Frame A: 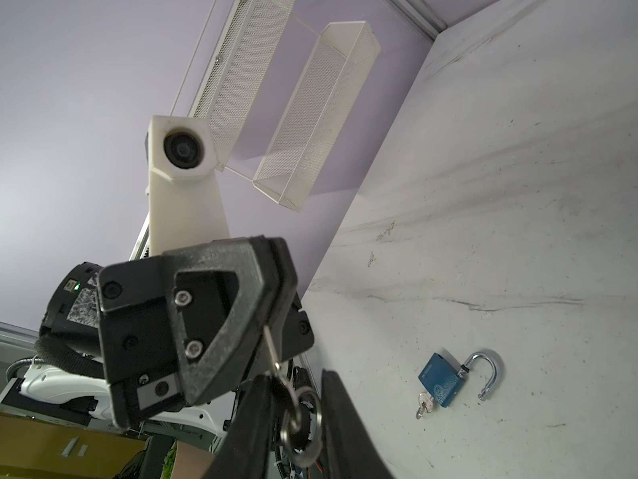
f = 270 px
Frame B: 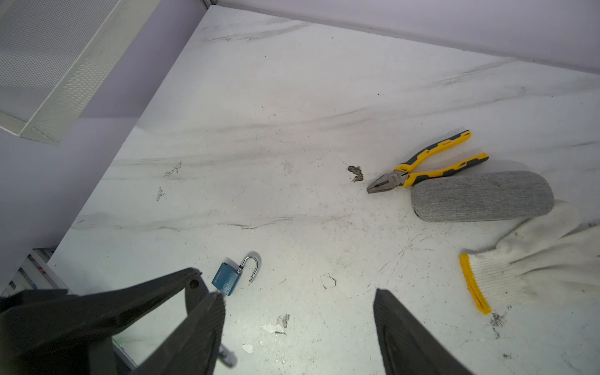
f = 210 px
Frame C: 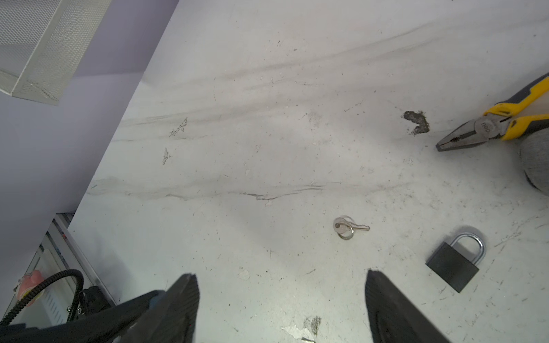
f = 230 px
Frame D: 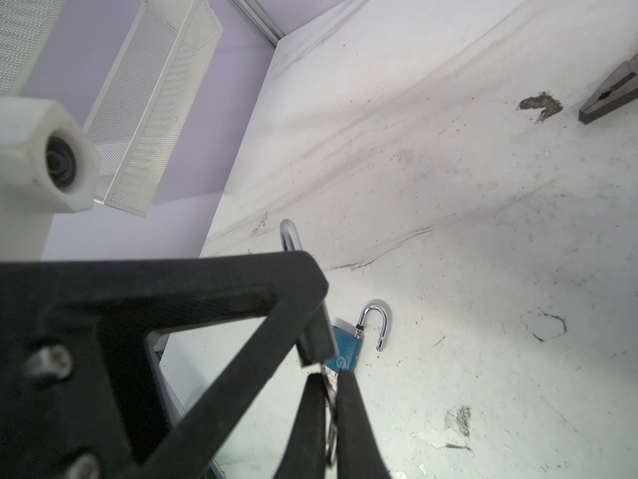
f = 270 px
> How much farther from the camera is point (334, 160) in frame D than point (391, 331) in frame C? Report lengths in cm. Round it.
29
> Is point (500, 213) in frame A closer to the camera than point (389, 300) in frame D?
no
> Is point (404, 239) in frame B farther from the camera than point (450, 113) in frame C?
yes
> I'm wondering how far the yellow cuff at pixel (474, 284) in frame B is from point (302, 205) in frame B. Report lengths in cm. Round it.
25
